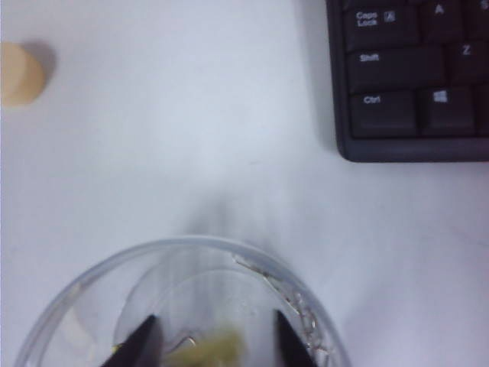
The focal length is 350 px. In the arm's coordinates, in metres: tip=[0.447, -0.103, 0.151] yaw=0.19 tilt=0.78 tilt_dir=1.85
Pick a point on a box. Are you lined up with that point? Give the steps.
Box: at (68, 294)
Where the gripper would land if lowered vertically: (241, 306)
Offset right in the picture ≈ -0.082 m
Offset up in the picture ≈ 0.003 m
Picture right, in the arm's axes = (cos(yaw), sin(yaw)) = (cos(0.19), sin(0.19)) = (0.982, 0.189)
Picture up, in the arm's axes = (-sin(yaw), cos(yaw)) = (-0.189, 0.982)
Move = offset right * picture right + offset up * picture up = -0.082 * (0.982, 0.189) + 0.003 * (-0.189, 0.982) = (-0.081, -0.013) m
Goal = tip + move = (0.447, -0.103) + (-0.081, -0.013) = (0.366, -0.116) m
Length of the move = sqrt((-0.081)^2 + (-0.013)^2) = 0.082 m
Lined up (within 0.02 m)? 0.082 >= 0.02, so no
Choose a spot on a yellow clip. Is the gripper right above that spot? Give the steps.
Yellow clip: at (219, 348)
Where the gripper would land if lowered vertically: (241, 306)
Offset right in the picture ≈ -0.008 m
Offset up in the picture ≈ -0.018 m
Picture right, in the arm's axes = (cos(yaw), sin(yaw)) = (cos(0.19), sin(0.19)) = (0.982, 0.189)
Picture up, in the arm's axes = (-sin(yaw), cos(yaw)) = (-0.189, 0.982)
Move = offset right * picture right + offset up * picture up = -0.008 * (0.982, 0.189) + (-0.018) * (-0.189, 0.982) = (-0.004, -0.019) m
Goal = tip + move = (0.447, -0.103) + (-0.004, -0.019) = (0.443, -0.122) m
Length of the move = sqrt((-0.004)^2 + (-0.019)^2) = 0.019 m
Lined up (within 0.02 m)? 0.019 < 0.02, so yes
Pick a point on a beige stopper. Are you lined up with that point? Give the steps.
Beige stopper: at (19, 72)
Where the gripper would land if lowered vertically: (241, 306)
Offset right in the picture ≈ -0.120 m
Offset up in the picture ≈ 0.115 m
Picture right, in the arm's axes = (cos(yaw), sin(yaw)) = (cos(0.19), sin(0.19)) = (0.982, 0.189)
Picture up, in the arm's axes = (-sin(yaw), cos(yaw)) = (-0.189, 0.982)
Move = offset right * picture right + offset up * picture up = -0.120 * (0.982, 0.189) + 0.115 * (-0.189, 0.982) = (-0.140, 0.090) m
Goal = tip + move = (0.447, -0.103) + (-0.140, 0.090) = (0.307, -0.013) m
Length of the move = sqrt((-0.140)^2 + 0.090^2) = 0.166 m
Lined up (within 0.02 m)? 0.166 >= 0.02, so no
